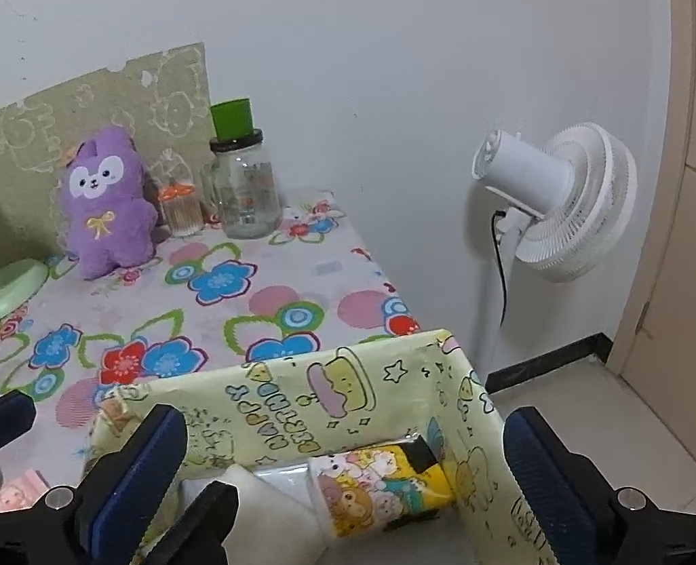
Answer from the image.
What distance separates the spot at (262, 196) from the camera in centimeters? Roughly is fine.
~55cm
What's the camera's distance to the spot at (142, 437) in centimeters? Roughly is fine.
~9cm
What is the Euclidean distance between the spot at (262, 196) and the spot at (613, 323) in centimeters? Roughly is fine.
~118cm
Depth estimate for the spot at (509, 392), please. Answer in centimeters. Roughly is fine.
~121cm
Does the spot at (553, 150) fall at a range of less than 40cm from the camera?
no
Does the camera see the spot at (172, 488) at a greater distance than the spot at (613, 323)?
no
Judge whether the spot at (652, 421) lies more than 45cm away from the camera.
yes
